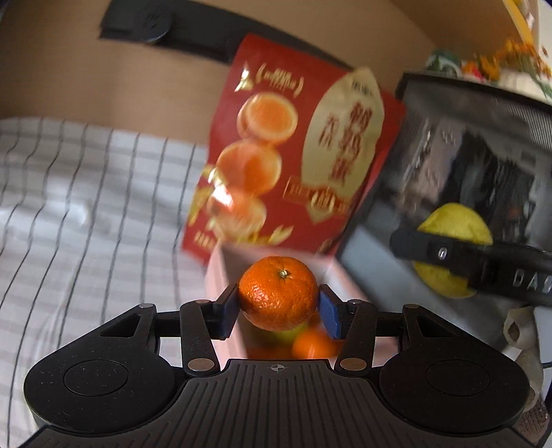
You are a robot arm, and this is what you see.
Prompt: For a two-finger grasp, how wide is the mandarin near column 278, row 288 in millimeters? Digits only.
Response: 42

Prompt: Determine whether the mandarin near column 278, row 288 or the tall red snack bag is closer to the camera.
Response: mandarin

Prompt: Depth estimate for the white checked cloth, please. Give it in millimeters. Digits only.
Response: 305

